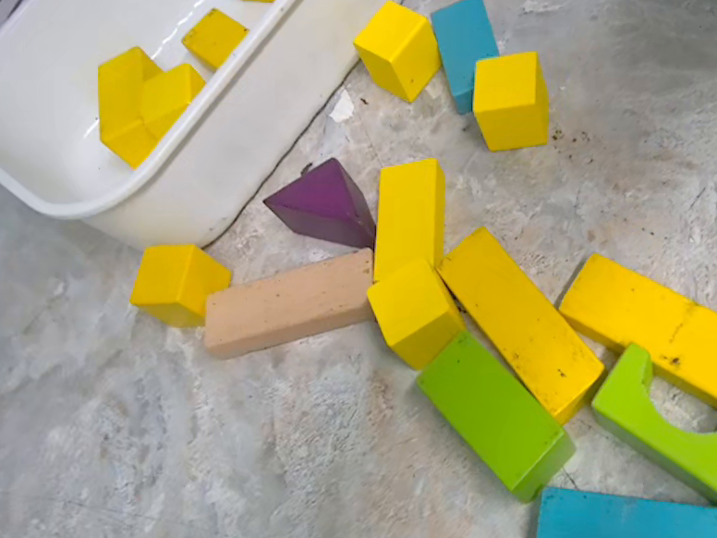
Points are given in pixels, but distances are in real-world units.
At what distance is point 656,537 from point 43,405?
320 millimetres

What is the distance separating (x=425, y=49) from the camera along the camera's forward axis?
0.342 m

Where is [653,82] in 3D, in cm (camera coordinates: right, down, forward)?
(14.2, -8.6, 28.8)

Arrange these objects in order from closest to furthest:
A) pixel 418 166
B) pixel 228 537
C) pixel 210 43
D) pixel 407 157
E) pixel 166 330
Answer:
pixel 228 537, pixel 418 166, pixel 407 157, pixel 166 330, pixel 210 43

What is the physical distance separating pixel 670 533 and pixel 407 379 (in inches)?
5.13

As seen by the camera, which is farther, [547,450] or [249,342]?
[249,342]

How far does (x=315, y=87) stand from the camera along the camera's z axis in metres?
0.365

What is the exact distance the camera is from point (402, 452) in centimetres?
26.9

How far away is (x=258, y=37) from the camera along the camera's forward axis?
323 millimetres

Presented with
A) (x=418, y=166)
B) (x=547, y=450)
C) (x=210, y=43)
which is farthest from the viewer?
(x=210, y=43)

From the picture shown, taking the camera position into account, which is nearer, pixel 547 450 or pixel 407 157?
pixel 547 450

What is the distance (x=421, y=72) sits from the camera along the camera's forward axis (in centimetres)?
34.7

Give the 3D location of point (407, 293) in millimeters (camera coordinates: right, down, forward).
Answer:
(22, 10, 267)

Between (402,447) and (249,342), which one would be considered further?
(249,342)

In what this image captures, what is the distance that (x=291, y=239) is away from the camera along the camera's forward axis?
35.1 centimetres

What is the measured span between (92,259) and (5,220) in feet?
0.279

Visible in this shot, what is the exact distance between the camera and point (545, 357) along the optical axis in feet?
0.789

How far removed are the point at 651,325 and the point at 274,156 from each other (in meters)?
0.222

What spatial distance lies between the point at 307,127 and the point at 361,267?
0.109 metres

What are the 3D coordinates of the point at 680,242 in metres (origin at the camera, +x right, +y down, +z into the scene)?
(0.138, -0.012, 0.247)

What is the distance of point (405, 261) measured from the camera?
11.54 inches

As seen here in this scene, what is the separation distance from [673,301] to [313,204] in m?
0.171

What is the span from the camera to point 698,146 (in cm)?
26.2
